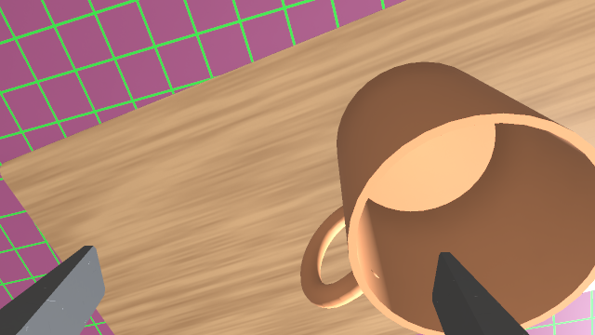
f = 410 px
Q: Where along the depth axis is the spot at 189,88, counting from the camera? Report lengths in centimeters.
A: 22.8cm
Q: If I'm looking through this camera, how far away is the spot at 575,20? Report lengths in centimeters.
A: 20.5cm
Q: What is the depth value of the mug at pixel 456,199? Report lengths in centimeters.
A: 24.1cm
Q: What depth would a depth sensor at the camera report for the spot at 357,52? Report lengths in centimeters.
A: 21.6cm
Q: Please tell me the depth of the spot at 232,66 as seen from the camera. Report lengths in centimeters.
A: 22.3cm
